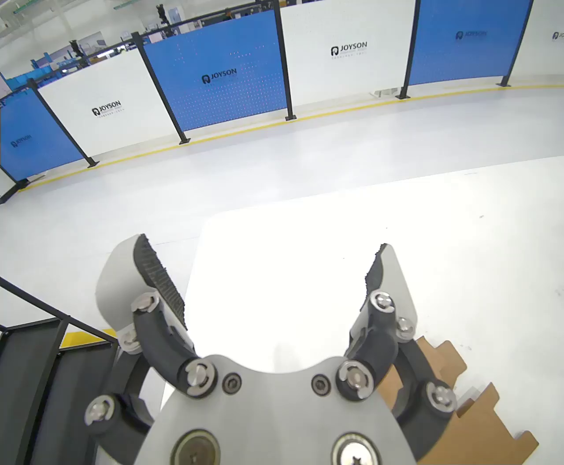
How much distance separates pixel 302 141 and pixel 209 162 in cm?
98.0

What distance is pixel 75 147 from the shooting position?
2.57 meters

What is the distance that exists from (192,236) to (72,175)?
8.403 feet

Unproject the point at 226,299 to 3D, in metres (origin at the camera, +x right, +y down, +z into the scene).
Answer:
(-0.078, 0.098, 0.338)

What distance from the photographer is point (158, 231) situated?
1574mm

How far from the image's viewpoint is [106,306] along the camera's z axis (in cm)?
8.0

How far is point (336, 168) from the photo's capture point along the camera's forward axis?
5.636 feet

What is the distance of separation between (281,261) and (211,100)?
104.53 inches

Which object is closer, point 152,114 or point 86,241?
point 86,241

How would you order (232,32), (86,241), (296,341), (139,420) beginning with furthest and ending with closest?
(232,32) > (86,241) > (296,341) > (139,420)

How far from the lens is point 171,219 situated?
5.407 feet

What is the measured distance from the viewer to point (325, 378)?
0.06m

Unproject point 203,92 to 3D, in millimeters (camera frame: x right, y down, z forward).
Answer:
(-793, -1626, 2290)

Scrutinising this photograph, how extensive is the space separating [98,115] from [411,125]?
3.44m

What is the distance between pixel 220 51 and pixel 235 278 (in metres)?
2.62

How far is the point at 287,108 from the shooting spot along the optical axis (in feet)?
8.12

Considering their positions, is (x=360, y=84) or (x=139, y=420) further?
(x=360, y=84)

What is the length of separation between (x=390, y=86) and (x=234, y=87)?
1812 mm

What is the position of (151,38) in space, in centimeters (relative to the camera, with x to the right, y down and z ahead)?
(-123.1, -200.4, 194.8)

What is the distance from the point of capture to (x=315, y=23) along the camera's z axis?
76.48 inches

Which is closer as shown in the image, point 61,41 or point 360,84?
point 360,84

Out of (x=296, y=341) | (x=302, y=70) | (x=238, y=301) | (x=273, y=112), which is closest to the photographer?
(x=296, y=341)

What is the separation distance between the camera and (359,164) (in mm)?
1714
